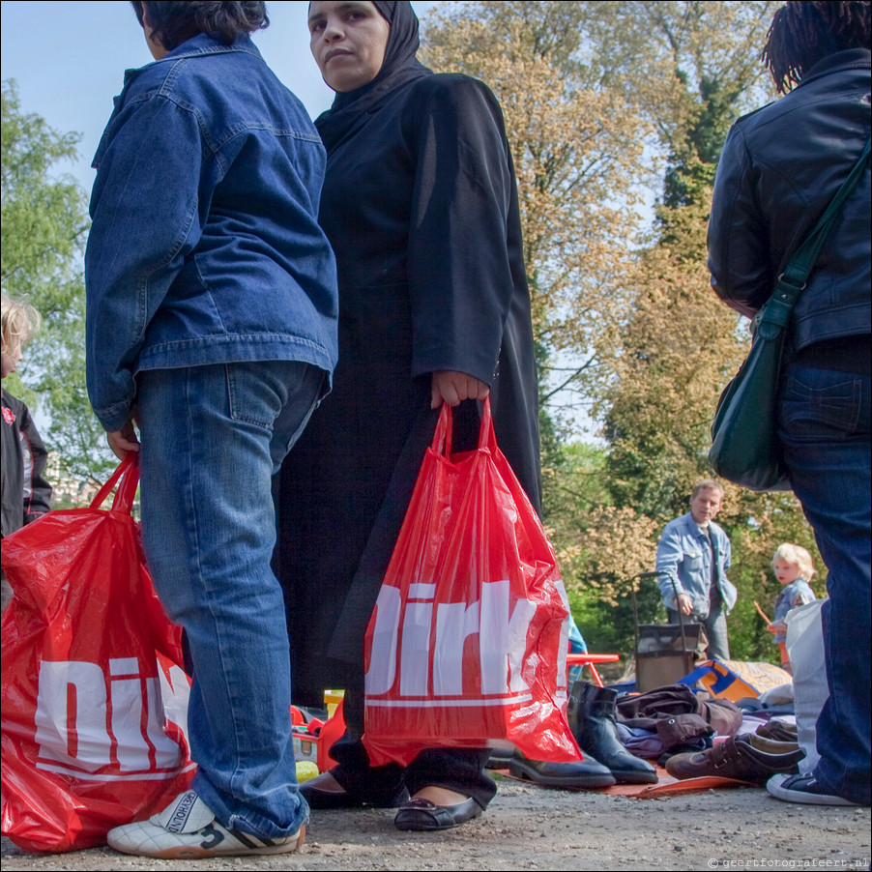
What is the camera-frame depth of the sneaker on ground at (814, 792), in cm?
294.9
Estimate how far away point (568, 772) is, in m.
3.576
